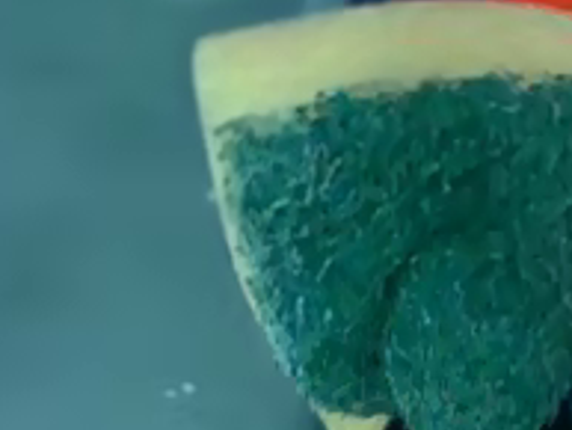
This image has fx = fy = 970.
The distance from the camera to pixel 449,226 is 7.7 cm.
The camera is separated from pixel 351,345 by 8.2 cm.
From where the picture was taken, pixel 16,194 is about 20.7 cm away.
